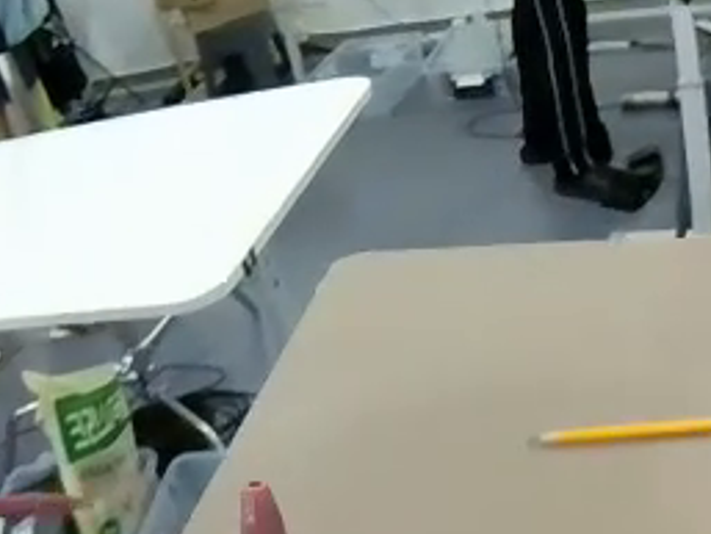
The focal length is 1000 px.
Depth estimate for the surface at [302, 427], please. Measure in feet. ~2.5 feet
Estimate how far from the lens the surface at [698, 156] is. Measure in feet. ~8.2 feet
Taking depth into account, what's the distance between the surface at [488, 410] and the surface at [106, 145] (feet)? ~3.1 feet
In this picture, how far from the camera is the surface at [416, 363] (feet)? ~2.7 feet
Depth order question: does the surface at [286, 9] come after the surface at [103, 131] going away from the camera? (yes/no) Yes
